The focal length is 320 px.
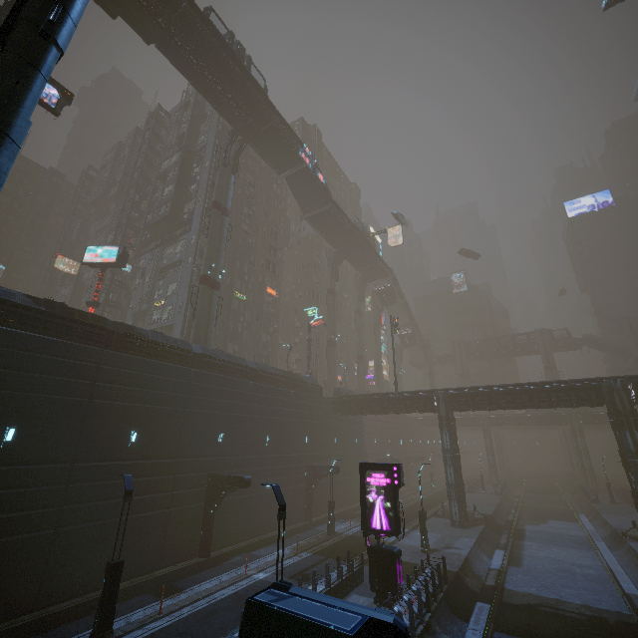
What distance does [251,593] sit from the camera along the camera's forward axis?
15.9 metres

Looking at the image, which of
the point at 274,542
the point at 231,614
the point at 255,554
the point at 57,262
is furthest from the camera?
the point at 57,262

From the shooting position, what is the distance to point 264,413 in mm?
28422

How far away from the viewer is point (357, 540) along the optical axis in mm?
24562

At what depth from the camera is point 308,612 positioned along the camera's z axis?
4777 mm

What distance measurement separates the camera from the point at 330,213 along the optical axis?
46656mm

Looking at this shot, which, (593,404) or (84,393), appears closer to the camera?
(84,393)

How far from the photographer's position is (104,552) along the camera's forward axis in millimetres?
16656

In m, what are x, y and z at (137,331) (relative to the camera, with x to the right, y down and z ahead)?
(-11.86, 0.81, 20.80)

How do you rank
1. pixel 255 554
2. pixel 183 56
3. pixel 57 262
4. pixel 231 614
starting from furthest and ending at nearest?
pixel 57 262 → pixel 183 56 → pixel 255 554 → pixel 231 614

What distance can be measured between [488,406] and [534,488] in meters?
48.1

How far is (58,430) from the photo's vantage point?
16.0m

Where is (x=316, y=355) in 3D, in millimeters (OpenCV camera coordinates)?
(-440, 6430, 56375)

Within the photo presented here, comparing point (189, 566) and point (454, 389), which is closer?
point (189, 566)

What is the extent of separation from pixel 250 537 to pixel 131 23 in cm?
4410

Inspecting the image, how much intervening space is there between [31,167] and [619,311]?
134 m

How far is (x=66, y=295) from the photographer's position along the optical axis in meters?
52.2

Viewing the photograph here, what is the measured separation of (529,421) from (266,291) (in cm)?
5064

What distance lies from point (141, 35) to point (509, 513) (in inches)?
2403

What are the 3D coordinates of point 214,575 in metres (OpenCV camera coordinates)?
(-5.86, 14.45, 17.95)

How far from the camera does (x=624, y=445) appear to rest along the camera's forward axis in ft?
82.1

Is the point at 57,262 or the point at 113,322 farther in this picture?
the point at 57,262

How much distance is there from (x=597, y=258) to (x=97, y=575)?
106012 mm
